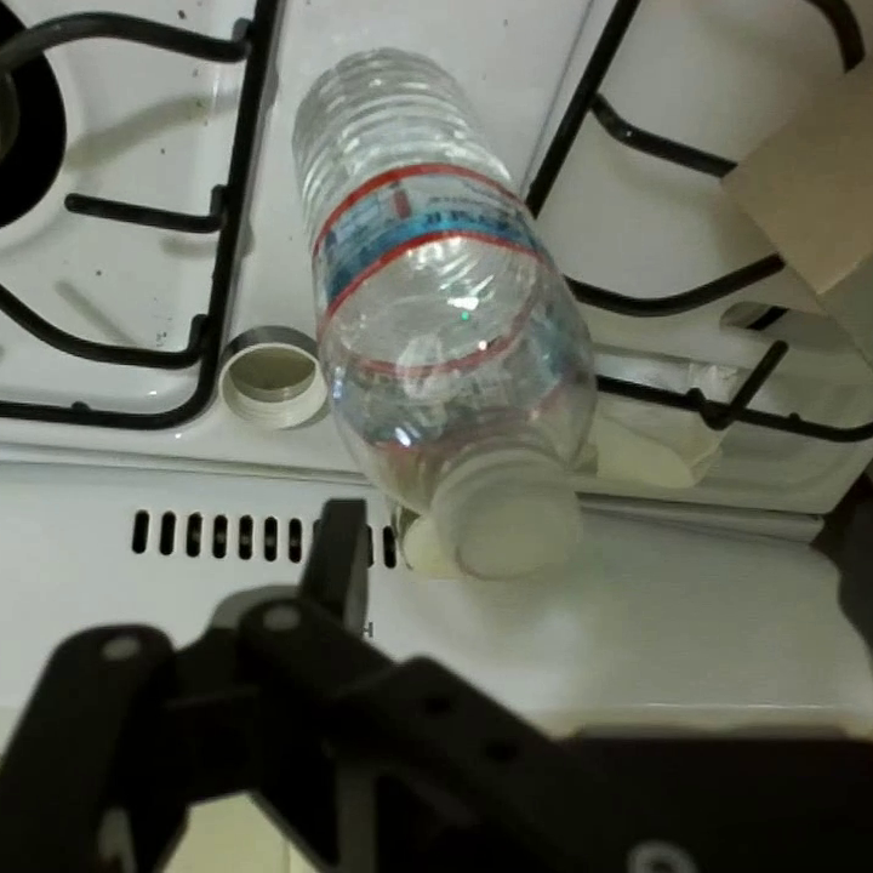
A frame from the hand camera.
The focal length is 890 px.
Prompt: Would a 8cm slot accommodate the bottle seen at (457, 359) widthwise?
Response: Yes.

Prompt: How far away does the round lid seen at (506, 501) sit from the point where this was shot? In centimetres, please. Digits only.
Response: 17

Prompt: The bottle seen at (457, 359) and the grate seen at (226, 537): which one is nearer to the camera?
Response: bottle

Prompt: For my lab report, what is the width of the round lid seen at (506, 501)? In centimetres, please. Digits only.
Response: 3

